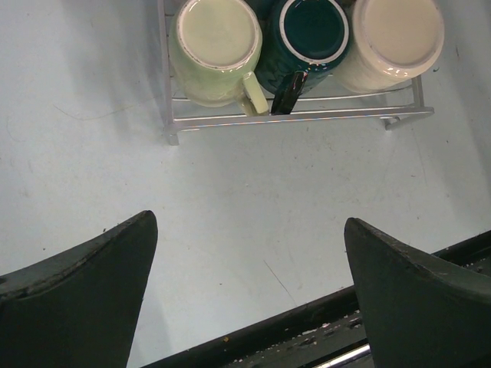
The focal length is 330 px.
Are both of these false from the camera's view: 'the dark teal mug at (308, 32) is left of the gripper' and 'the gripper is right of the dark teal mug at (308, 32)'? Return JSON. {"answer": "yes"}
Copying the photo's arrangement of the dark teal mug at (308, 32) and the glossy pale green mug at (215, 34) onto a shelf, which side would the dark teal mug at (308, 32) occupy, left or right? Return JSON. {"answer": "right"}
